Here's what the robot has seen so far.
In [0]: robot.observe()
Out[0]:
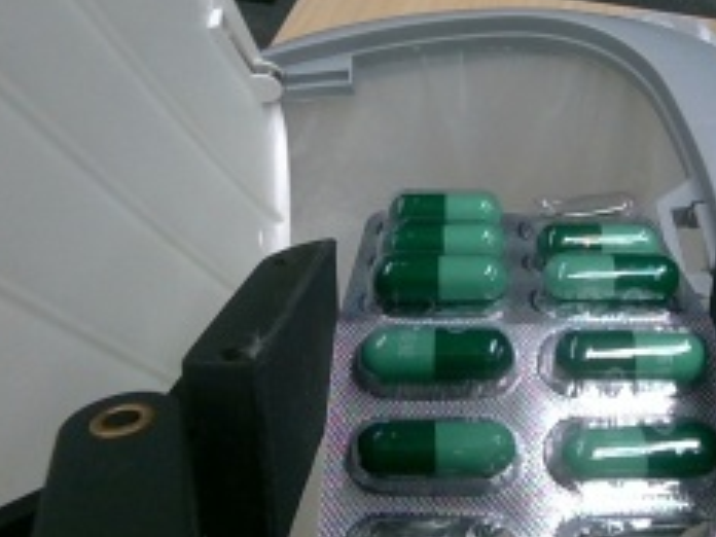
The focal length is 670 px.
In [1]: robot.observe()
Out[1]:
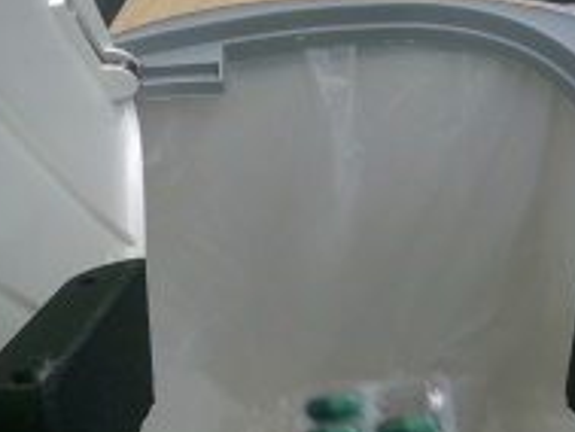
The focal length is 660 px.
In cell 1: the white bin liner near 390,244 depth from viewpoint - 225 millimeters.
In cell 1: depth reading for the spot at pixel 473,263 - 221 millimeters.
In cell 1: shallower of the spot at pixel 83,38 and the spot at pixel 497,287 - The spot at pixel 83,38.
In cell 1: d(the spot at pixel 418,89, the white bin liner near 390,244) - 56 millimeters.
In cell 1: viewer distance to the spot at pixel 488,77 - 187 millimeters.
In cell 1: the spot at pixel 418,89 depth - 195 millimeters.
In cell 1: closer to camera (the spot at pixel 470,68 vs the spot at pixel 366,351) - The spot at pixel 470,68.
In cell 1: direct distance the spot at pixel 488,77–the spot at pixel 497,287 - 73 millimeters.
